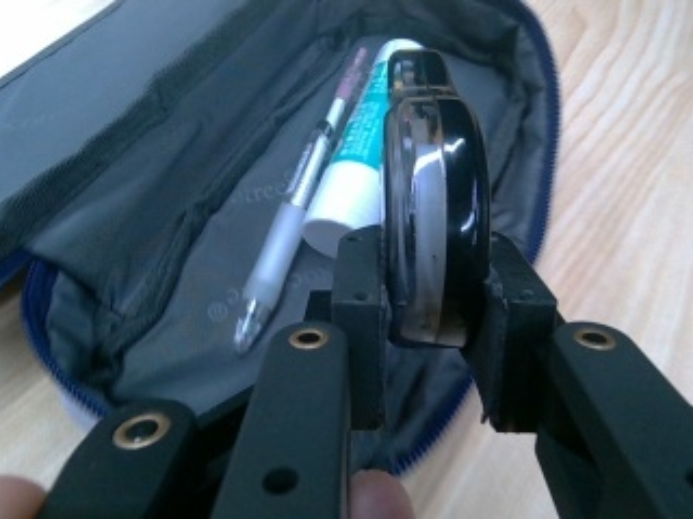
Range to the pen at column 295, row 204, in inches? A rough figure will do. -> It's roughly 7in from the lens.
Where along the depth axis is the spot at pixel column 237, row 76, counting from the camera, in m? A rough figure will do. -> About 0.18m.
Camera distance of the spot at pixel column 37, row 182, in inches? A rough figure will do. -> The depth is 5in.
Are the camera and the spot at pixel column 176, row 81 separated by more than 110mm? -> yes
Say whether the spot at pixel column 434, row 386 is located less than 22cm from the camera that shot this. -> yes
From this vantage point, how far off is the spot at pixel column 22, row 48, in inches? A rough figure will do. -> It's 9in away.
